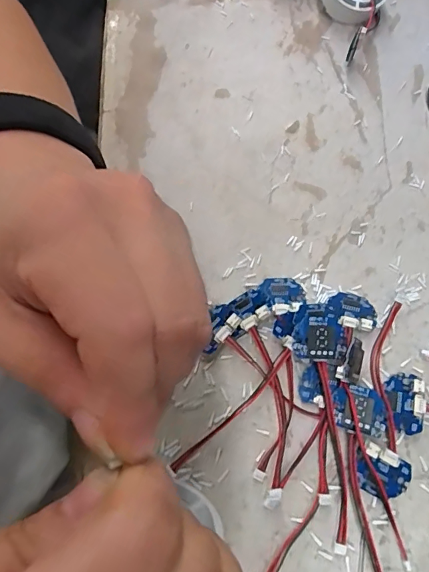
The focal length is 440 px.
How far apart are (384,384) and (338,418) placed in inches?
1.29

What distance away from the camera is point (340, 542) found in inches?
8.33

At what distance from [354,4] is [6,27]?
24.6 cm

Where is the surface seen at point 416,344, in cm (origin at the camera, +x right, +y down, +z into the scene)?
(11.5, 3.1, 23.8)

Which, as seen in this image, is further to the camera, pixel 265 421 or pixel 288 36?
pixel 288 36

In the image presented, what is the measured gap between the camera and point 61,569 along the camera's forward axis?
0.097 meters

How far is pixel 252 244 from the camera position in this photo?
0.264 meters

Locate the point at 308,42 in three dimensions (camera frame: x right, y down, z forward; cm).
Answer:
(7.8, -19.9, 32.2)

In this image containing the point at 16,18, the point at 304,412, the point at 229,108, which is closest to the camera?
the point at 304,412

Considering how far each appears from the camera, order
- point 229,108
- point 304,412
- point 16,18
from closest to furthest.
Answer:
point 304,412 → point 16,18 → point 229,108

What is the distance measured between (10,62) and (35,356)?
7.64 inches

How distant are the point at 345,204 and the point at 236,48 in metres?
0.161

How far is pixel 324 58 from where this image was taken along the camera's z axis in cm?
31.6

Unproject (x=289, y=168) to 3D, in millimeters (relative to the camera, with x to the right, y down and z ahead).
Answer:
(53, -82, 284)

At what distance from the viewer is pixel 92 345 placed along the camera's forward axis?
10.6cm

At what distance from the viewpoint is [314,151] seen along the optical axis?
28.7cm

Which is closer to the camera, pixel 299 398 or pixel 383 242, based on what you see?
pixel 299 398

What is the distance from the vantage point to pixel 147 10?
350 millimetres

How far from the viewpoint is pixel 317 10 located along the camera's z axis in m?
0.332

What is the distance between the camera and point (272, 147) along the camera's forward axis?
0.288 meters

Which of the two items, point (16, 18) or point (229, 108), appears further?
point (229, 108)

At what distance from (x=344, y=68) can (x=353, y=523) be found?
0.297 metres

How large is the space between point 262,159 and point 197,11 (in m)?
0.168
